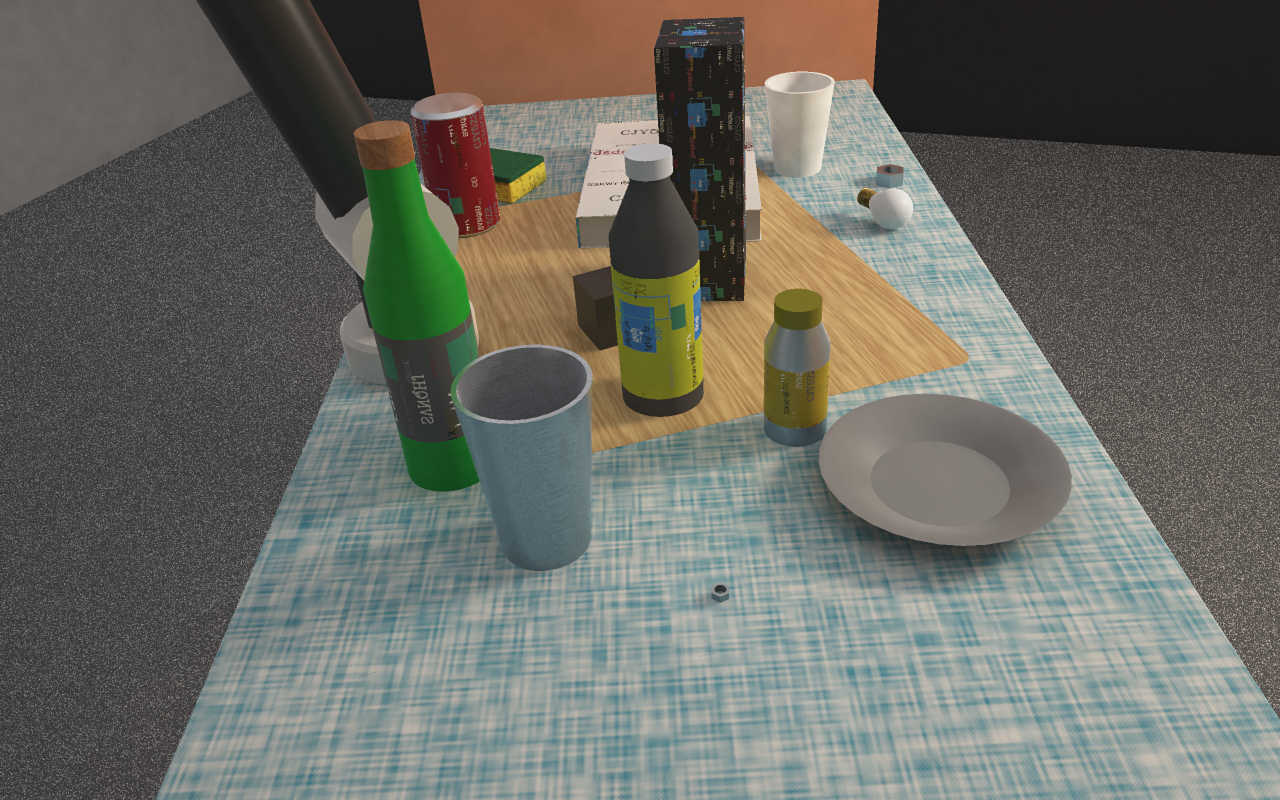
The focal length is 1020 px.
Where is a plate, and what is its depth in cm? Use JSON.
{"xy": [945, 469], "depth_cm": 64.0}
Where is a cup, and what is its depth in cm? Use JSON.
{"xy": [532, 452], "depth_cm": 53.4}
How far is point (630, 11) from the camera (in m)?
1.239
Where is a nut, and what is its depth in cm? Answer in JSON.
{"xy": [889, 176], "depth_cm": 100.2}
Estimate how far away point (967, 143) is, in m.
3.125
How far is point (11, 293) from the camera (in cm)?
269.7
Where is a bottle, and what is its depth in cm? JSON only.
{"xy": [796, 370], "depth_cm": 64.2}
